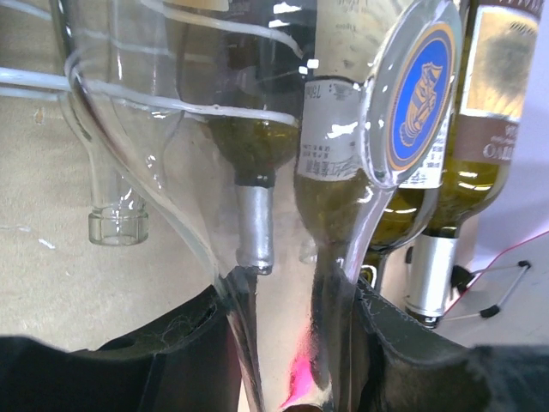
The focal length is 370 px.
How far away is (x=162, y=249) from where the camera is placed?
277 millimetres

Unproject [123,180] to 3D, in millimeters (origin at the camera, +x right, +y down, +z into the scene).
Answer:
(-89, -15, 228)

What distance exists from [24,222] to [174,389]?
197 millimetres

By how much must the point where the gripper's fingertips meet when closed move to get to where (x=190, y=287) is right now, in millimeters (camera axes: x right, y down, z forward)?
(-73, 37, 150)

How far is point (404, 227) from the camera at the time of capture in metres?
0.181

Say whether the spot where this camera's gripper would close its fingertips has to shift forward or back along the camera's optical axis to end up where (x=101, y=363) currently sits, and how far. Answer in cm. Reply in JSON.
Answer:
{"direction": "back", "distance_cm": 10.3}

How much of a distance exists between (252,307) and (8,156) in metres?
0.178

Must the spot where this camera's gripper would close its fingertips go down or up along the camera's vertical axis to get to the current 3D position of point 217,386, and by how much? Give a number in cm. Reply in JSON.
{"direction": "down", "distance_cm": 1.9}

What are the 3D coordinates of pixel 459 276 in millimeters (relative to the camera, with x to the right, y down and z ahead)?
(325, 124, 613)

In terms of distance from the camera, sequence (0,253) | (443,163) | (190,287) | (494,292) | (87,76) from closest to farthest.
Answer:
(443,163) → (87,76) → (0,253) → (190,287) → (494,292)

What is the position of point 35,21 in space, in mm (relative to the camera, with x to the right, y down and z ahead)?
(-123, -96, 204)

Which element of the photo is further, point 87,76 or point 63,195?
point 63,195

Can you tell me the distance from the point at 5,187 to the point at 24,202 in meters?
0.011

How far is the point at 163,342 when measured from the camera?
75mm

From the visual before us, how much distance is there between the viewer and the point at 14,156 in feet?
0.696

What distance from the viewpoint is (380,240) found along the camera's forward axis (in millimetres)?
185

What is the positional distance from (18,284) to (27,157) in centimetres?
7.3

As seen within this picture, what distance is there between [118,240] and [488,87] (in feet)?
0.771

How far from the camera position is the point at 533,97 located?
59.9cm

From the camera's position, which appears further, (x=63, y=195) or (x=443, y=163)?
(x=63, y=195)

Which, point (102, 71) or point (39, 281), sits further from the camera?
point (39, 281)

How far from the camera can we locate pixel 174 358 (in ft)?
0.220

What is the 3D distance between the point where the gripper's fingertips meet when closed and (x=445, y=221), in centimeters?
13.6

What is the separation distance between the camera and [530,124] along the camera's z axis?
0.609m

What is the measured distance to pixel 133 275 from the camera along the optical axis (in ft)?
0.876

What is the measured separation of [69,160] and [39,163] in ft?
0.048

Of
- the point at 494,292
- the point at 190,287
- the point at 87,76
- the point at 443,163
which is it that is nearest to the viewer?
the point at 443,163
